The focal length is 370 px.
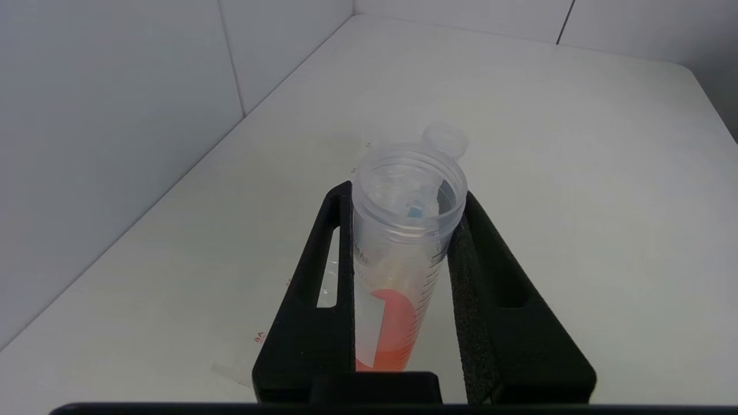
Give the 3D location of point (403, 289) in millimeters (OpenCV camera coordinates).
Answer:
(13, 27, 121)

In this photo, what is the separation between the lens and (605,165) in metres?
0.429

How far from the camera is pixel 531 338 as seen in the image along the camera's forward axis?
0.070m

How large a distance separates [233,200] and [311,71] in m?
0.277

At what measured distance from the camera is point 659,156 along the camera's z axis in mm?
444

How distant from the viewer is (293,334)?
7.3 cm

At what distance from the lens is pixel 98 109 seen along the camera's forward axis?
28.7 centimetres

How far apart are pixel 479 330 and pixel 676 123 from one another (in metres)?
0.592

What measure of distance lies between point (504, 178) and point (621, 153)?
165 millimetres

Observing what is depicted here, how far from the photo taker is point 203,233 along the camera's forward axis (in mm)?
341

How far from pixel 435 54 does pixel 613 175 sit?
1.105 feet

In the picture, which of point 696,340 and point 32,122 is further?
point 696,340

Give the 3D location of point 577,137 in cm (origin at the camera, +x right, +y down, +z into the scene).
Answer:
(26.7, -8.5, 46.6)

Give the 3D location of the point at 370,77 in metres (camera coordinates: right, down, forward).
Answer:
(0.008, -0.190, 0.554)

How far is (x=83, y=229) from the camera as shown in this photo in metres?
0.300

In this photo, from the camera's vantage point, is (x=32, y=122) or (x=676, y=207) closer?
(x=32, y=122)

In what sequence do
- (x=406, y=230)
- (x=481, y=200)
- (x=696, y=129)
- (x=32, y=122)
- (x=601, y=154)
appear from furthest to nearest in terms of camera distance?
(x=696, y=129)
(x=601, y=154)
(x=481, y=200)
(x=32, y=122)
(x=406, y=230)

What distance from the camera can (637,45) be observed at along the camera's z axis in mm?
624

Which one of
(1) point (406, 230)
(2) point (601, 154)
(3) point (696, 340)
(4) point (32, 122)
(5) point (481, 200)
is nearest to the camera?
(1) point (406, 230)

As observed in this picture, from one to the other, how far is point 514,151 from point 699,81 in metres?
0.457

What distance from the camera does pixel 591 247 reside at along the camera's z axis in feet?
1.128

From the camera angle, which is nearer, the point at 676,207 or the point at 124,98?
the point at 124,98

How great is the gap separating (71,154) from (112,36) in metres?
0.096
